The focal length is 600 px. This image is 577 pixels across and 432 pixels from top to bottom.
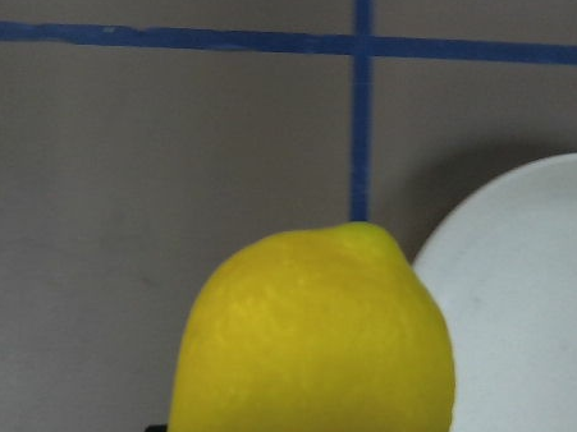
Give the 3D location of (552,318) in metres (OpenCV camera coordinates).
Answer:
(0.138, 0.054, 0.322)

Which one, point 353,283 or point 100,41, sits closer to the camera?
point 353,283

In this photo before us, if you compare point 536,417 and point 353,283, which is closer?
point 353,283

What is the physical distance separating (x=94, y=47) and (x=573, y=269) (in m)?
0.272

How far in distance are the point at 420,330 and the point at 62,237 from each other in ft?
0.718

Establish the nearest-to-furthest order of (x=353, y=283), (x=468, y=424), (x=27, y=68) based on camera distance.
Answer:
1. (x=353, y=283)
2. (x=27, y=68)
3. (x=468, y=424)

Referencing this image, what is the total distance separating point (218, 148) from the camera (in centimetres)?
30.4

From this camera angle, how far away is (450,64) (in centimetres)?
31.3

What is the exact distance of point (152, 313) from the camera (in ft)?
1.003

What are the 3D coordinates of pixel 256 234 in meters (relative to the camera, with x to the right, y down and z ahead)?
(-0.017, 0.010, 0.309)

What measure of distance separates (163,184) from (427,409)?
0.201 metres

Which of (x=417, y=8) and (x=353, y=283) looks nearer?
(x=353, y=283)

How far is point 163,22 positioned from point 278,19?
58mm

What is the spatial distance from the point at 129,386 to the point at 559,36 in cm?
28.7

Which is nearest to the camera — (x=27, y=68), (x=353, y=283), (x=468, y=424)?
(x=353, y=283)

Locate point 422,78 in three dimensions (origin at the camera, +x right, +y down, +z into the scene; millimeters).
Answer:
(68, -70, 312)

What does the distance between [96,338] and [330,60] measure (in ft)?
0.615

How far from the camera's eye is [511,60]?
31.6 cm

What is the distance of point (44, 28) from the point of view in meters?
0.293

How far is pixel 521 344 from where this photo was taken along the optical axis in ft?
1.053

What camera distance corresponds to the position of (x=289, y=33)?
304 millimetres

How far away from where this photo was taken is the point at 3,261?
0.297 m

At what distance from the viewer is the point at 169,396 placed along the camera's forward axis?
0.309 metres
